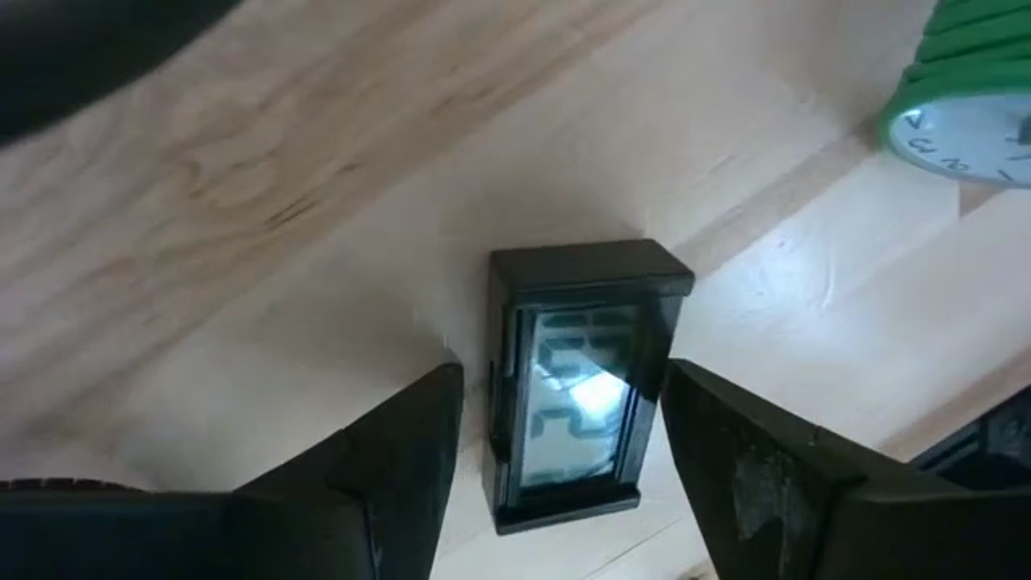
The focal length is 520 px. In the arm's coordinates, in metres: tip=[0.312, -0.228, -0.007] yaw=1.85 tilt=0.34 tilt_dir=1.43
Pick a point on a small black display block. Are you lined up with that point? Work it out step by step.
Small black display block: pixel (577, 384)
Going straight down, the gripper lands at: (567, 386)
Error right in the picture ≈ -0.001 m
Error up in the picture ≈ 0.005 m
Picture right, in the arm's axes = (cos(yaw), sin(yaw)) = (cos(1.85), sin(1.85)) = (-0.276, 0.961)
Picture up, in the arm's axes = (-sin(yaw), cos(yaw)) = (-0.961, -0.276)
Move = error right * picture right + error up * picture up = -0.001 * (-0.276, 0.961) + 0.005 * (-0.961, -0.276) = (-0.005, -0.002) m
New position = tip + move = (0.312, -0.228) + (-0.005, -0.002) = (0.307, -0.230) m
Distance to move = sqrt((-0.005)^2 + (-0.002)^2) = 0.005 m
Lined up (within 0.02 m)? 0.005 < 0.02, so yes
